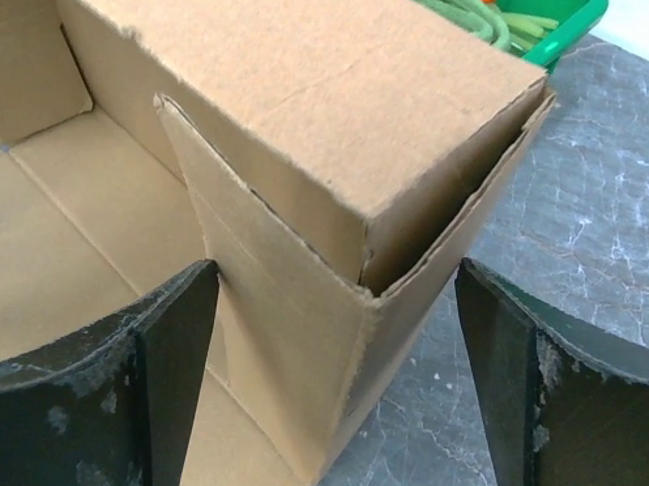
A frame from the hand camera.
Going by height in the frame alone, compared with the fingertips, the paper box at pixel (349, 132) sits higher.
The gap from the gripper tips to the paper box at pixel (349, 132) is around 2.7 in.
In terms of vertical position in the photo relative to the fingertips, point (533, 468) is further down.
